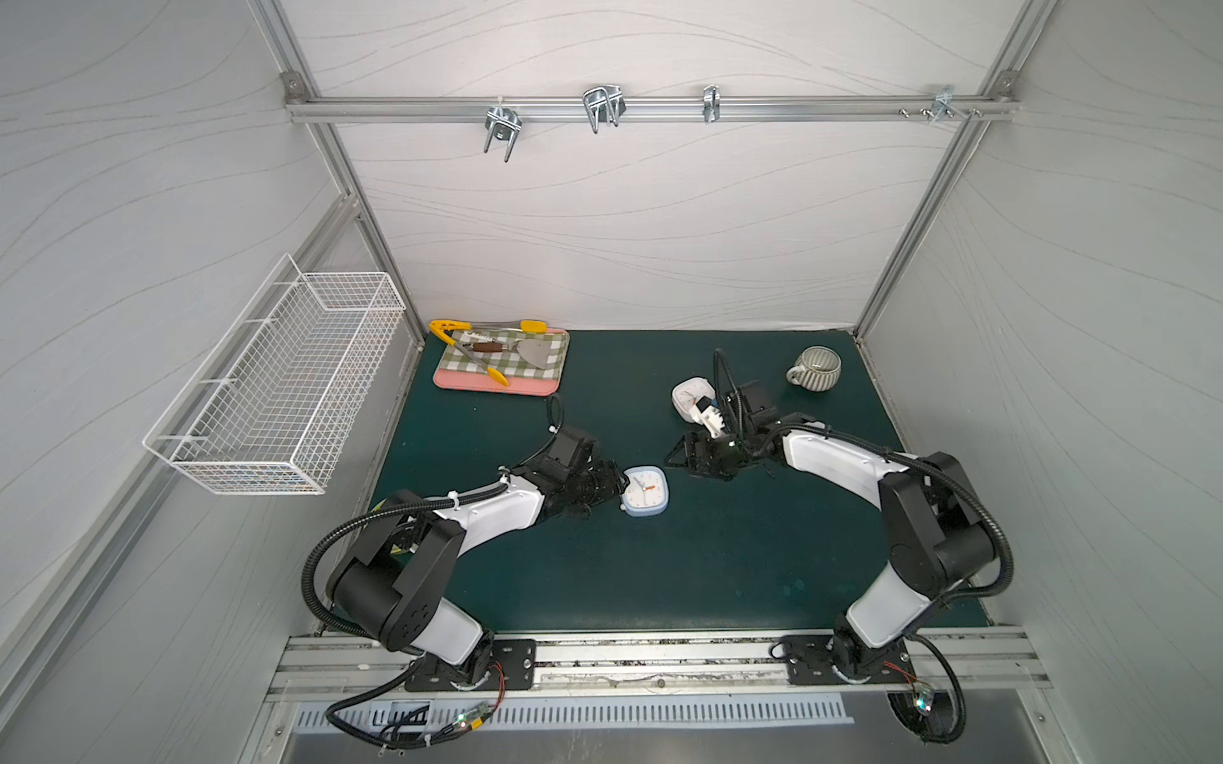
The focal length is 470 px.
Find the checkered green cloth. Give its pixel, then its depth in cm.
(557, 365), 114.8 cm
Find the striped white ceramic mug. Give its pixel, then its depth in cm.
(818, 366), 114.9 cm
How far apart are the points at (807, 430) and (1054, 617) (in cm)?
52.7
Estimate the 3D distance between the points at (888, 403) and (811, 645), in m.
0.64
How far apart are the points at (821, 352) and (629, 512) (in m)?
0.60
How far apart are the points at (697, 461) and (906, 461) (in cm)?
35.0
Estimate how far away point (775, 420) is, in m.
0.72
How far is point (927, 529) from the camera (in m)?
0.48
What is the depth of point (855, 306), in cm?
122.0
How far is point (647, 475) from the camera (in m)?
0.94
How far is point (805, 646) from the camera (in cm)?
77.1
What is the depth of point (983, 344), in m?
0.87
